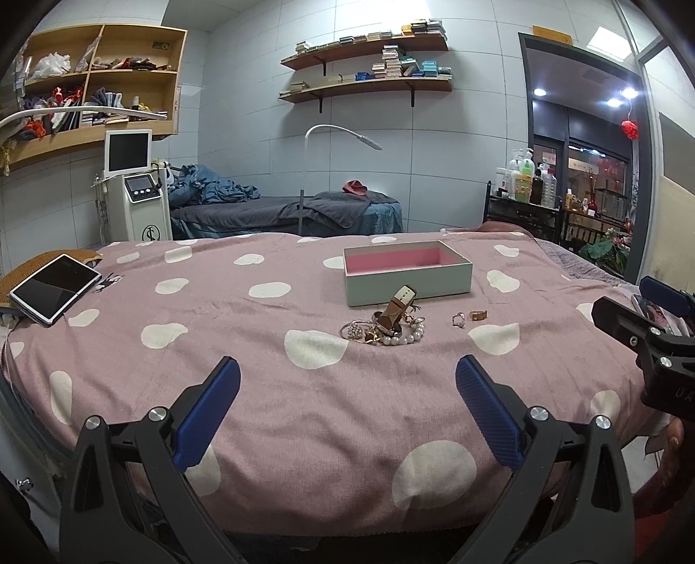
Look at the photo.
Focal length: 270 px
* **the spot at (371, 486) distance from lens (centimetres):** 14
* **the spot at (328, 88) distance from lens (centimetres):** 144
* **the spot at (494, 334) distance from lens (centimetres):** 26
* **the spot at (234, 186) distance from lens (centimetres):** 180
